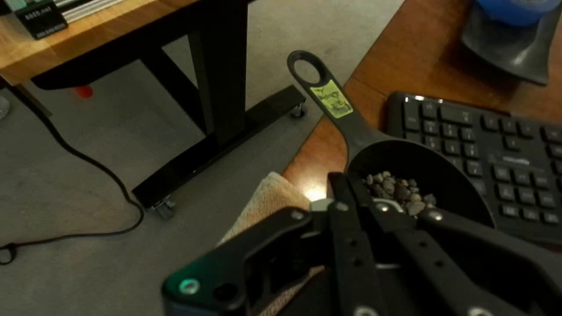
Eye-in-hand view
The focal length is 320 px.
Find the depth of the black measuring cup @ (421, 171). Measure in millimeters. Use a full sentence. The camera is separated from the black measuring cup @ (421, 171) by 188mm.
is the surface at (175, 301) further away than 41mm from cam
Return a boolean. True
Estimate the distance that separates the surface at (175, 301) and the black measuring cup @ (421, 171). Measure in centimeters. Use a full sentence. The Euclidean distance from the surface at (175, 301) to the black measuring cup @ (421, 171) measures 15.5cm.
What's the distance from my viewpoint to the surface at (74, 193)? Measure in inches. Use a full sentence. The distance between the lens and the surface at (74, 193) is 39.1in.
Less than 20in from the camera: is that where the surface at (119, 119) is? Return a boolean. False
